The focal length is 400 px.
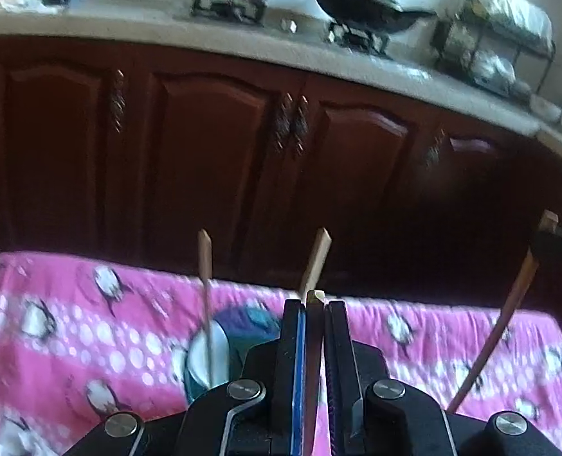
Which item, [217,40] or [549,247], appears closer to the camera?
[549,247]

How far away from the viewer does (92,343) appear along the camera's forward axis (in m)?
0.404

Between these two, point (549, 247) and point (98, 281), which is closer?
point (549, 247)

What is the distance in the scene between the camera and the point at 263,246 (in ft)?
3.818

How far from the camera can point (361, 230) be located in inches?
46.90

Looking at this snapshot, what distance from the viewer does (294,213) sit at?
3.648 feet

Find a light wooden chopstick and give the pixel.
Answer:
(312,397)

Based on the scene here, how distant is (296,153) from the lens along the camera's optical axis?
0.999 metres

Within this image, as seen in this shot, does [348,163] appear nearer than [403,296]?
Yes

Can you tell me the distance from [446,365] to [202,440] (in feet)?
1.750

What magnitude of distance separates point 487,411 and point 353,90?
0.762m

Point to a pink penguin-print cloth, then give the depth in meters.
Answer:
(497, 365), 0.520 meters

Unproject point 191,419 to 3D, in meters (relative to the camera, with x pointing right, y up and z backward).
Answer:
(-0.019, -0.039, -0.072)

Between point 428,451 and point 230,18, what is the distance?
43.48 inches

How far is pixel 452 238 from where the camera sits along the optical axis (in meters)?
1.287

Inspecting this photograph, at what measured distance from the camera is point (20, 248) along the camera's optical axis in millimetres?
1005

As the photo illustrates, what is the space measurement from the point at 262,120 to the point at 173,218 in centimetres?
36.1

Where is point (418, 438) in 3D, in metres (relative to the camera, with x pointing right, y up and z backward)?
(0.025, -0.040, -0.063)

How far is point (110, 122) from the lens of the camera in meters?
0.858
